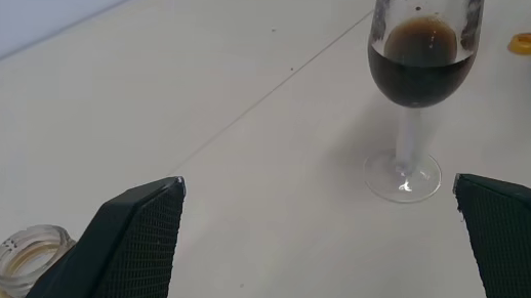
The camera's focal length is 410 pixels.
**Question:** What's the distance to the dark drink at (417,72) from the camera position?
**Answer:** ~253 mm

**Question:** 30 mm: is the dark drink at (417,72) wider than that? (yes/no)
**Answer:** Yes

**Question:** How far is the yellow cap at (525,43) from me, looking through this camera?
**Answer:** ~465 mm

